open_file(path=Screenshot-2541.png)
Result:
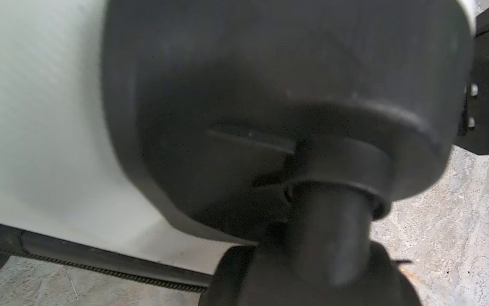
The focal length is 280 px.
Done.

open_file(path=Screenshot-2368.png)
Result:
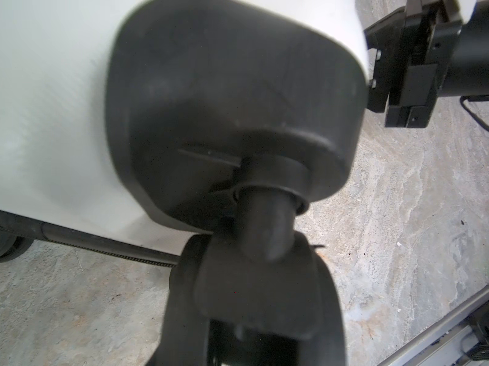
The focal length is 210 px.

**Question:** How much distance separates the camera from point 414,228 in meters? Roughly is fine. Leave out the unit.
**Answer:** 0.32

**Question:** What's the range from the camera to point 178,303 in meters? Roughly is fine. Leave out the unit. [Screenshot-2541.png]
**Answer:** 0.23

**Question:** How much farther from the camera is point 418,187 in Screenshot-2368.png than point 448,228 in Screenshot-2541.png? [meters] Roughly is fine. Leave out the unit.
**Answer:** 0.09

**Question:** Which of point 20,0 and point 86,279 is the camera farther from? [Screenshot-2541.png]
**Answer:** point 86,279

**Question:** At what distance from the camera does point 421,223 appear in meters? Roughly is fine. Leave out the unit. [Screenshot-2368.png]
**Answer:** 0.33

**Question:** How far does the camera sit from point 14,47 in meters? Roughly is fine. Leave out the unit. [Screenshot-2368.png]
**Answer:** 0.05

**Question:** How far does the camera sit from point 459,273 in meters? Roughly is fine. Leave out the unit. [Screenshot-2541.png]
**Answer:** 0.24

